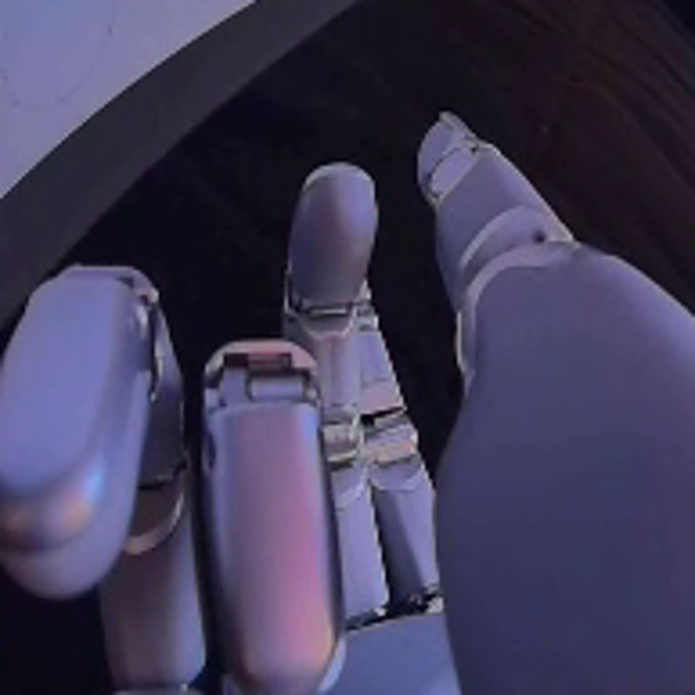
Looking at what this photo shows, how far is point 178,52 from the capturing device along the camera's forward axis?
0.288 metres

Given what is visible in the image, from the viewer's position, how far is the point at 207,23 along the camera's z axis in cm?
28.5

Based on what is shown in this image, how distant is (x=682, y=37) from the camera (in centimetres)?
188.1

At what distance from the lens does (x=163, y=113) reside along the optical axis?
31.6 cm

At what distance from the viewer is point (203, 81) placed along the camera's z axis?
33.8 cm

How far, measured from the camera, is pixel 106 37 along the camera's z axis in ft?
0.716

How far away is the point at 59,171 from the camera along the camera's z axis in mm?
248

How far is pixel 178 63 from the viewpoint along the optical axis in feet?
0.971
